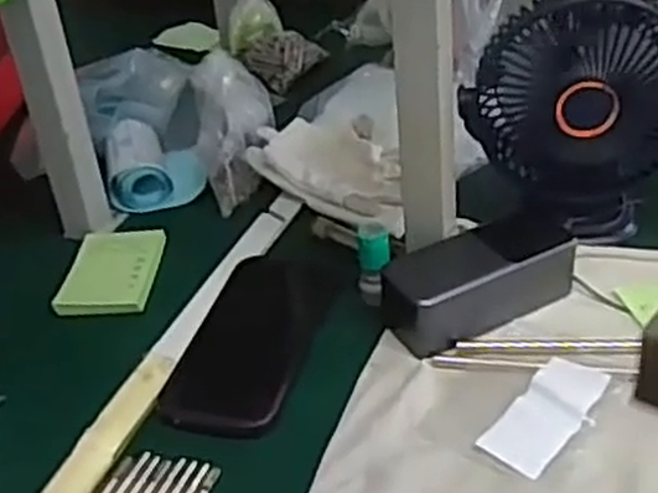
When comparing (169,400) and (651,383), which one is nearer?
(651,383)

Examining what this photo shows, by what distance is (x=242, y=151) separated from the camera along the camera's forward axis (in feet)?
2.655

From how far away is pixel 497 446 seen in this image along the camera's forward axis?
0.545 metres

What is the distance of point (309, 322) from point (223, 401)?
92 mm

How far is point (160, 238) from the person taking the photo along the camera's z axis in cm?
76.8

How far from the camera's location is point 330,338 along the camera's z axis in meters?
0.641

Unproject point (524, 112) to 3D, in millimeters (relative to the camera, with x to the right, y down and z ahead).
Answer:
(143, -98, 683)

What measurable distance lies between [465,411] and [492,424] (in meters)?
0.020

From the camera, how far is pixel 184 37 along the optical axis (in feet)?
3.780

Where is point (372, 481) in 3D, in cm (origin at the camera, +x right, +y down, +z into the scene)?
(2.5, 13.5, 53.6)

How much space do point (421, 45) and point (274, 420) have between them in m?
0.250

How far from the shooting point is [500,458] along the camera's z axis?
1.767 ft

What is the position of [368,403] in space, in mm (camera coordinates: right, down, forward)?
(25, 99, 585)

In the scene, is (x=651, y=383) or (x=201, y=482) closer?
(x=651, y=383)

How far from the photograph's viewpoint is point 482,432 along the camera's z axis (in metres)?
0.554

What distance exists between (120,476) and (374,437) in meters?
0.156

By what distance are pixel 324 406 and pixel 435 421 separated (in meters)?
0.071

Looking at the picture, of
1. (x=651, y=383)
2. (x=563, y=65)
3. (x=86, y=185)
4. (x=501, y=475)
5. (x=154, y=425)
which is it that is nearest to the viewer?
(x=651, y=383)

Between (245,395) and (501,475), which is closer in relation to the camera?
(501,475)

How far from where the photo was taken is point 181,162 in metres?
0.867

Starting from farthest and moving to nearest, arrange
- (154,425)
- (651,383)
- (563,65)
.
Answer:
(563,65)
(154,425)
(651,383)

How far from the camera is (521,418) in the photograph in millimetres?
558

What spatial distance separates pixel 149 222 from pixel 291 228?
0.457 feet
